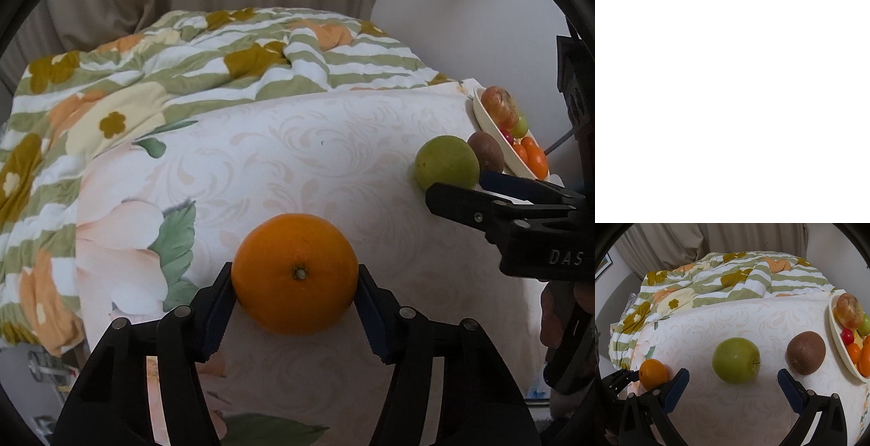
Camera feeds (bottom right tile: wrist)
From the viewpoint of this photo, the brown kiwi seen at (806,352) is 9.7 centimetres away.
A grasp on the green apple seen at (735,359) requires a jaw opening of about 5.3 centimetres.
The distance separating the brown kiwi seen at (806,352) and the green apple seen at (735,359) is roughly 8.0 centimetres.
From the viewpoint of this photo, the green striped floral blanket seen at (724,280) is 51.4 centimetres away.
